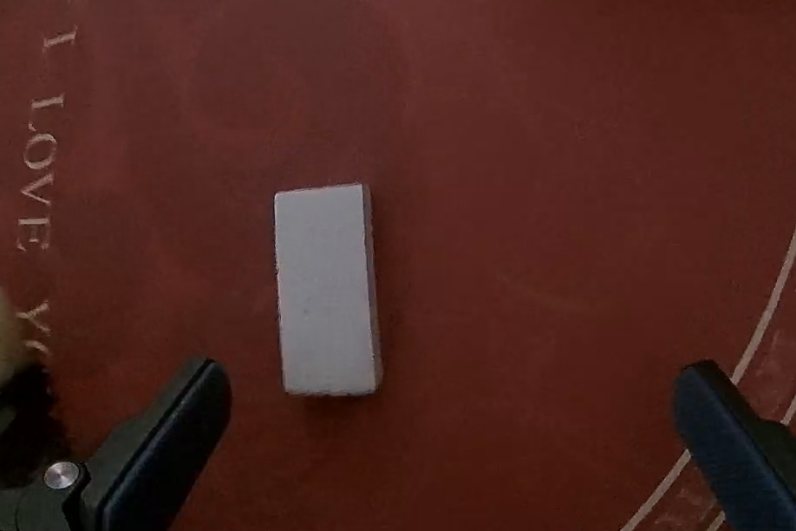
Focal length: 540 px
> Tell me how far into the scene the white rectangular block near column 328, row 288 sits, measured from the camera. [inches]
around 4.9in
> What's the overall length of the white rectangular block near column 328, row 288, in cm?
around 5.0cm
